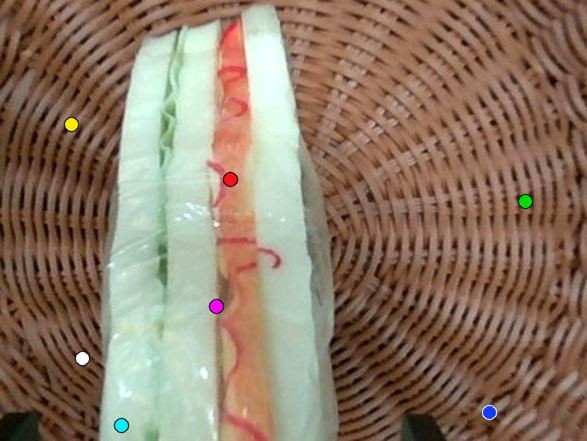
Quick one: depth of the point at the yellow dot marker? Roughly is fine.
9 inches
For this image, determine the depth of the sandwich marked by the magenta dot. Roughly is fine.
6 inches
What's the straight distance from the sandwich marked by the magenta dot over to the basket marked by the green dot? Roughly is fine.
5 inches
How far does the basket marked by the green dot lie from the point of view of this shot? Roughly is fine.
9 inches
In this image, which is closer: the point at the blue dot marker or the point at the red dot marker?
the point at the red dot marker
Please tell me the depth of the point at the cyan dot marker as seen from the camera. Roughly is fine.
5 inches
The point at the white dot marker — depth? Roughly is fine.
9 inches
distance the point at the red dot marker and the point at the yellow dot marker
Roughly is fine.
4 inches
